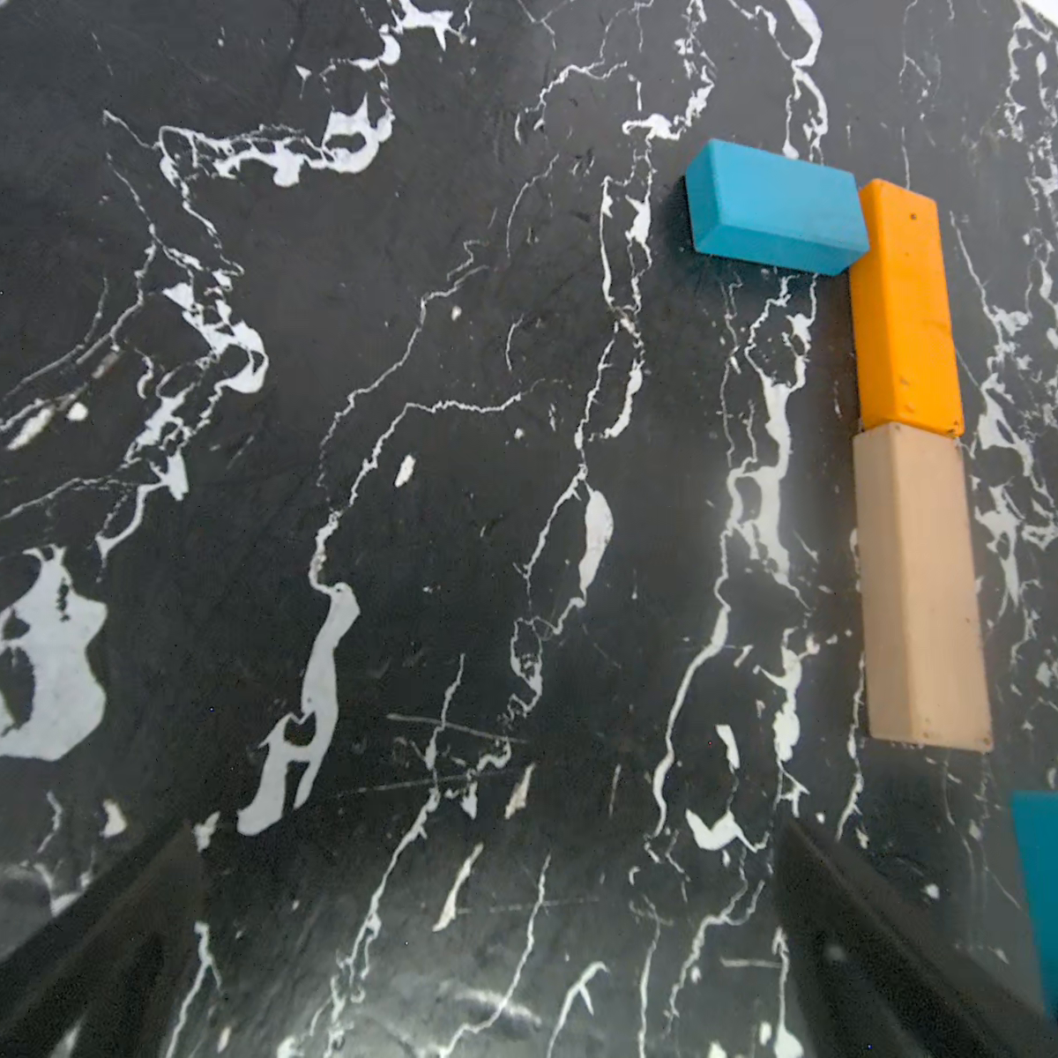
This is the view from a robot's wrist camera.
In this image, is the orange block located at 905,307 narrower than 2 cm?
Answer: No.
How far off is the teal head block located at 773,207 from whoever took this picture in cm? Leave out the unit.
Answer: 19.1
please estimate depth for the partly built giraffe
[cm] Leave out the unit.
Answer: 18.5
What is the length of the teal head block located at 773,207 at its widest or tallest, whichever is longer in cm? Leave out the unit.
Answer: 6.3
